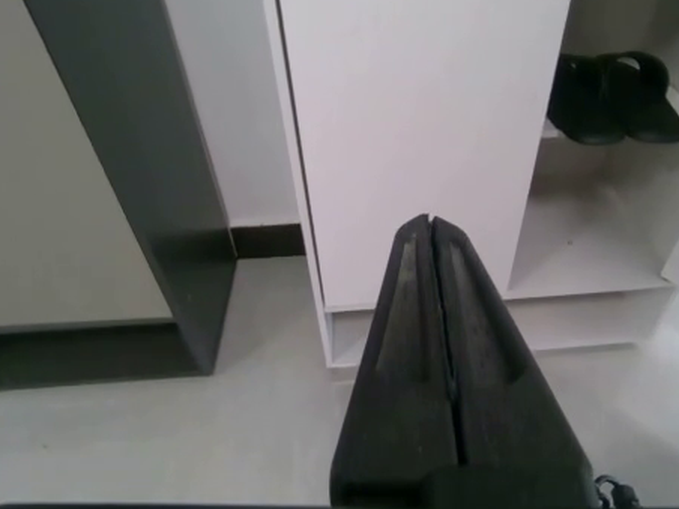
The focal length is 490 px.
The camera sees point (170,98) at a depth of 0.632m.
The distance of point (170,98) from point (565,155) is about 0.558m.
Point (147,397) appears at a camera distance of 0.688m.
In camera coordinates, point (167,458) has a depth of 0.621m.
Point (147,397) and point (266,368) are 0.159m apart.
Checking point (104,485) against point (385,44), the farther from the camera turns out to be point (104,485).
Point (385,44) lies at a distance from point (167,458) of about 0.536m.
